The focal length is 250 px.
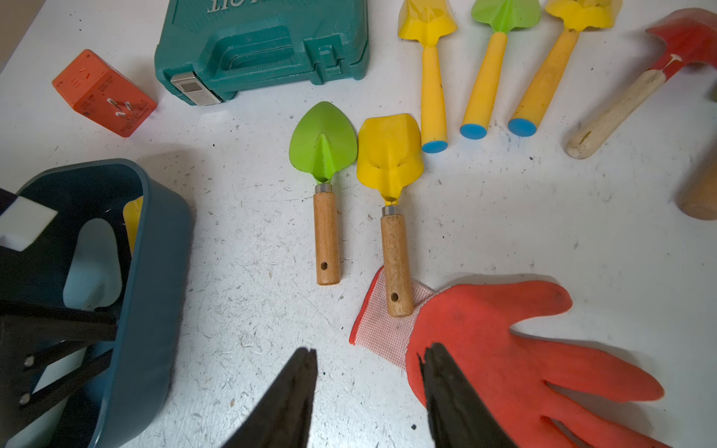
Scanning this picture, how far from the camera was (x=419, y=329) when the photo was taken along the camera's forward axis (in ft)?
0.690

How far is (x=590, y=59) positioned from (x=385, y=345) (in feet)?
1.116

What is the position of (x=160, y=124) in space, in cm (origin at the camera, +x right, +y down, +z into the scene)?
(-26.8, -11.5, 32.9)

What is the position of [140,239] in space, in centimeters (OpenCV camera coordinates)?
(-19.0, 1.6, 21.2)

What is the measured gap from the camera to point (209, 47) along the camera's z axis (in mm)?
276

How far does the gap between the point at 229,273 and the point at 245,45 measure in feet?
0.782

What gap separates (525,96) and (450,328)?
0.213m

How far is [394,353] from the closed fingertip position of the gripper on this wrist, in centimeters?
13.1

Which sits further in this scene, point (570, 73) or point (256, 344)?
point (570, 73)

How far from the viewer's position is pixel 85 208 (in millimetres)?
277

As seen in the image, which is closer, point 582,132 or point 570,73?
point 582,132

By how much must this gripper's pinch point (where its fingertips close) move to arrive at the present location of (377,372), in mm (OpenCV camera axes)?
(11, 72, 120)

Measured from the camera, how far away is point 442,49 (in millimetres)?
292

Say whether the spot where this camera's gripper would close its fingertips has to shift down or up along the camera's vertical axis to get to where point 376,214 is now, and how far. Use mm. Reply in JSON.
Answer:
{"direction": "up", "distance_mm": 55}

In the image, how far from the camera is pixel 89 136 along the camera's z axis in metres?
0.342

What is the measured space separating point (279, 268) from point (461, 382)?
0.216 meters

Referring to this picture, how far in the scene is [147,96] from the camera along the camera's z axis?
1.062 ft

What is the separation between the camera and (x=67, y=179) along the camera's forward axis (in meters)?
0.246

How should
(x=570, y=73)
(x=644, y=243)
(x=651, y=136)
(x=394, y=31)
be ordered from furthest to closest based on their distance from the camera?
(x=394, y=31)
(x=570, y=73)
(x=651, y=136)
(x=644, y=243)

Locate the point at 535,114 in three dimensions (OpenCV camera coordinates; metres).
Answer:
(0.157, -0.090, 0.231)

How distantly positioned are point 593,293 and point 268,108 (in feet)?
1.218

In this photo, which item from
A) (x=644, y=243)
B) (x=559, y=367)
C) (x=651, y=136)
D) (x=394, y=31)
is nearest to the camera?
(x=559, y=367)

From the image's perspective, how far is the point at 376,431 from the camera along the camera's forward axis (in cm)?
20.3

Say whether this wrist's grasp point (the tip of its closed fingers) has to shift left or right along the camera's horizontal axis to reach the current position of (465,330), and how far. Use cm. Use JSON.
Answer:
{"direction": "right", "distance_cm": 8.0}

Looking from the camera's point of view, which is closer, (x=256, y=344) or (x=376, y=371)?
(x=376, y=371)

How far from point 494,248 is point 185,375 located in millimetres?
311

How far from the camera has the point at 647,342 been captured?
0.631 feet
